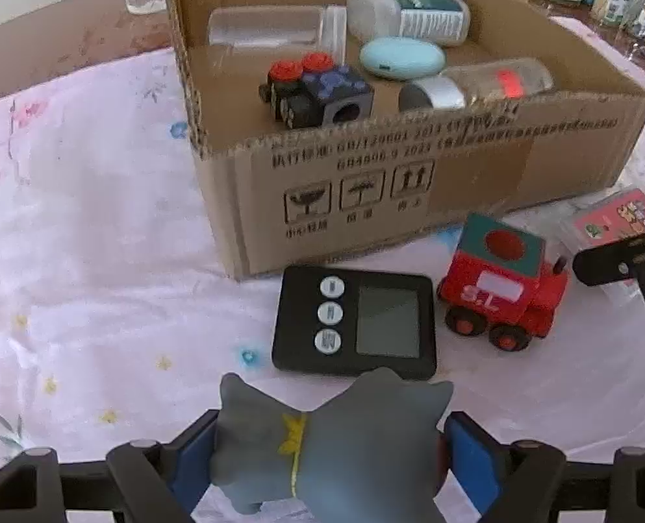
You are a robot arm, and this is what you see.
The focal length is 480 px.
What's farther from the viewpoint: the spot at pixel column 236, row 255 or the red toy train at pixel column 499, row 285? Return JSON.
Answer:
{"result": "spot at pixel column 236, row 255"}
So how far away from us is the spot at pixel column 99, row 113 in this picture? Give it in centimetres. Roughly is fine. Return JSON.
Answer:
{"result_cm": 31}
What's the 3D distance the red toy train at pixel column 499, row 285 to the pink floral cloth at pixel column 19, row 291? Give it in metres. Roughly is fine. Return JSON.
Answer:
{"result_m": 0.23}
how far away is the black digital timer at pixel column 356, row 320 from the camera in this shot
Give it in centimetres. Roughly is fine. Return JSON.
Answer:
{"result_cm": 20}
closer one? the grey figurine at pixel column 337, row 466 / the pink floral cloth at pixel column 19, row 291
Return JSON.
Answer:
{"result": "grey figurine"}
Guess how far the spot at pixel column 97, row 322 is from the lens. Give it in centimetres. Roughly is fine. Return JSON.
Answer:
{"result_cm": 20}
